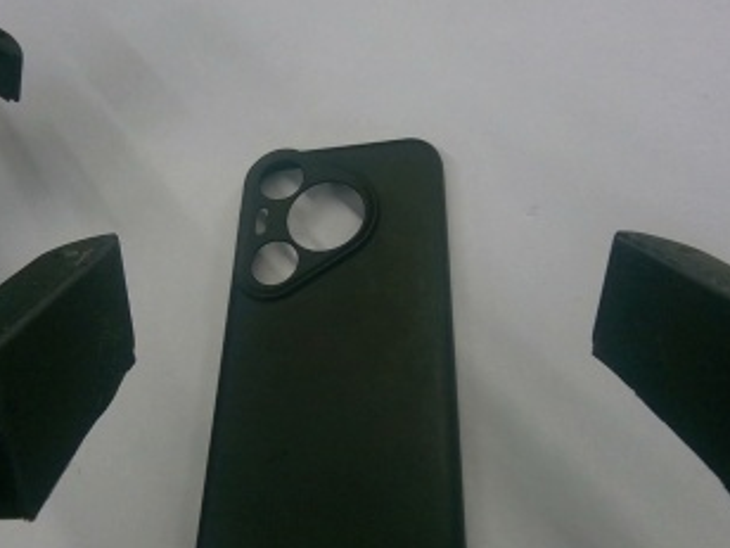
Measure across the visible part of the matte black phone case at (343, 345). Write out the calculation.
Physical span ≈ 7.5 cm
Endpoints: (223, 345), (451, 345)
Span in the image = 451 - 223 = 228 px
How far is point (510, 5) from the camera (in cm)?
22.7
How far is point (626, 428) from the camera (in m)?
0.144
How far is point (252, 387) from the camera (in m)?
0.165
